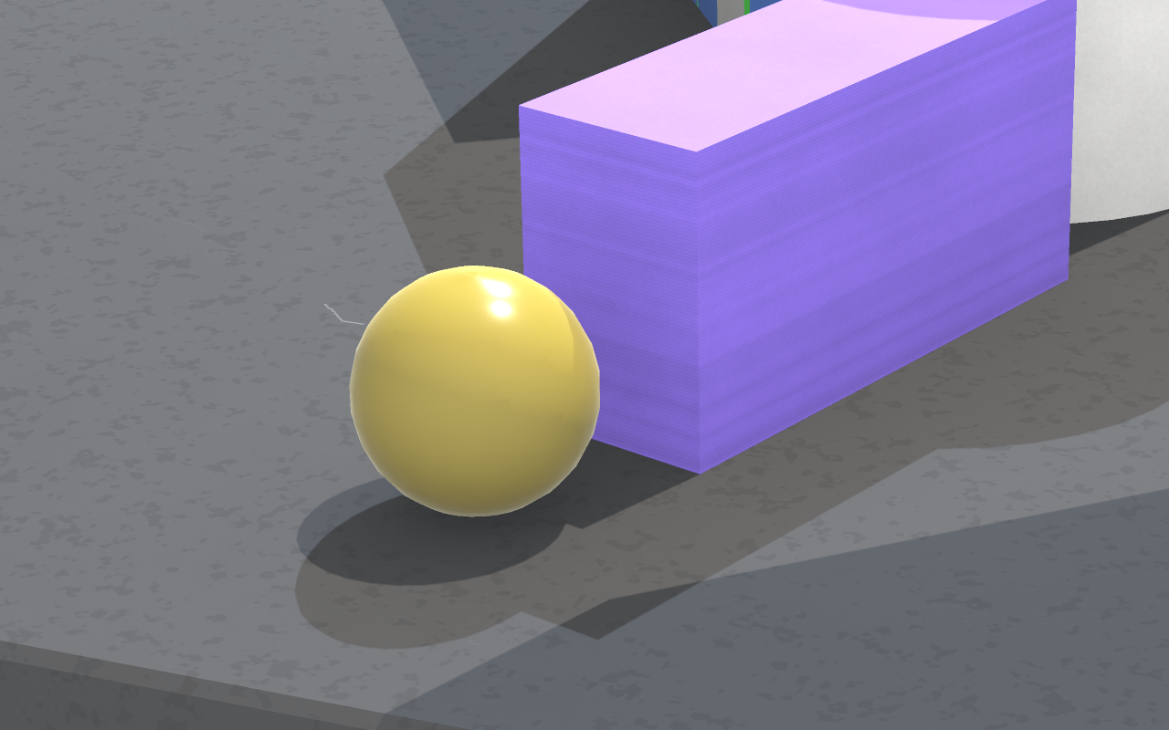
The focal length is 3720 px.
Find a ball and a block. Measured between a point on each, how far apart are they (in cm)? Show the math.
Ball: pixel (475, 391), depth ≈ 56.9 cm
Block: pixel (798, 206), depth ≈ 60.9 cm
Offset across the image ≈ 6.0 cm
Depth offset = 60.9 − 56.9 = 4.0 cm
Distance = √(offset across the image² + depth offset²) = √(6.0² + 4.0²) = 7.2 cm
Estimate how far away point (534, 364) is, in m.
0.572
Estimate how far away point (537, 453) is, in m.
0.575
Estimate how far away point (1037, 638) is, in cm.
55.0
